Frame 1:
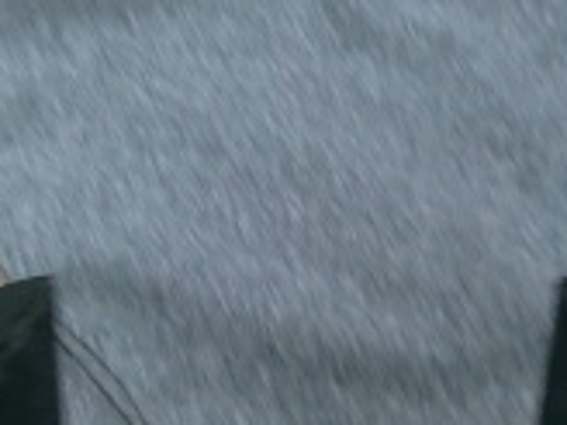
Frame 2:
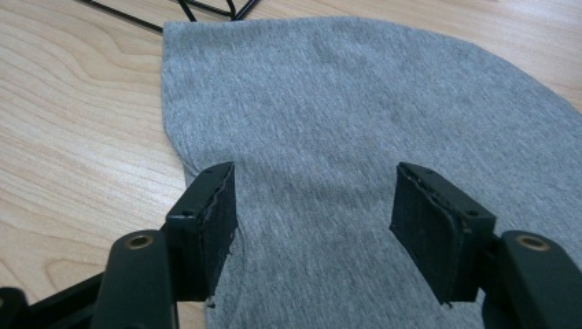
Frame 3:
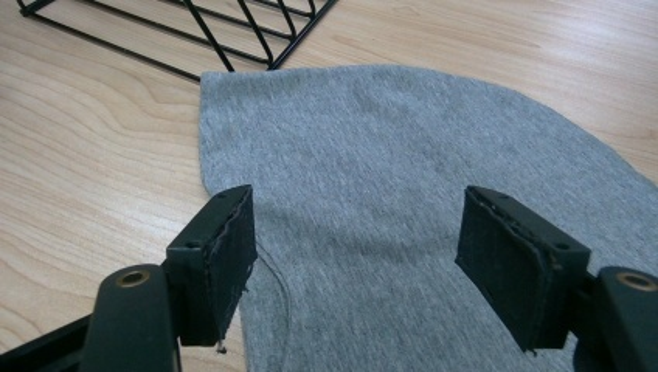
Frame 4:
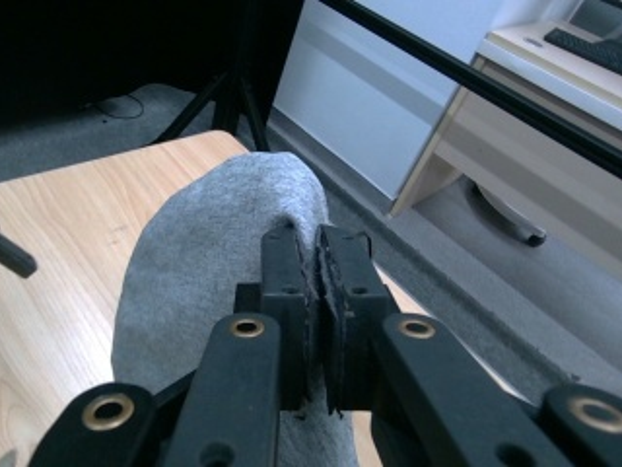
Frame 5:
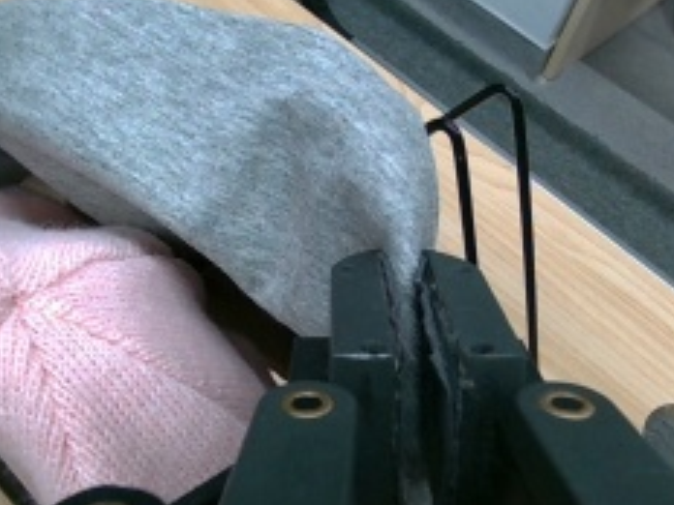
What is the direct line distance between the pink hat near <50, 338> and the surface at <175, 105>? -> Approx. 46 mm
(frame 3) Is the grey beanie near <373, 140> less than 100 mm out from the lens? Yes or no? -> No
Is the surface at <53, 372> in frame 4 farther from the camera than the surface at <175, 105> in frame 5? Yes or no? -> Yes
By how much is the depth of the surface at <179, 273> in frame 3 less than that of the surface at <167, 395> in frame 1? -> 76 mm
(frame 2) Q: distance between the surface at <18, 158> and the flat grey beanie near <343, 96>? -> Approx. 172 mm
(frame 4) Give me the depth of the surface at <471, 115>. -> Approx. 1418 mm
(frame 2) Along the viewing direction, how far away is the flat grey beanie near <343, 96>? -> Approx. 169 mm
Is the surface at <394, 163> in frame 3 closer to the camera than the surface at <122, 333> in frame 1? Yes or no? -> No
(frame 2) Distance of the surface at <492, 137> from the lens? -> Approx. 160 mm
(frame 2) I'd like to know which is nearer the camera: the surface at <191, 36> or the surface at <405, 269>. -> The surface at <405, 269>
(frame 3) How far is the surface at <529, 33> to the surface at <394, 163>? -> Approx. 175 mm
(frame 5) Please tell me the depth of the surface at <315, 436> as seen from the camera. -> Approx. 63 mm
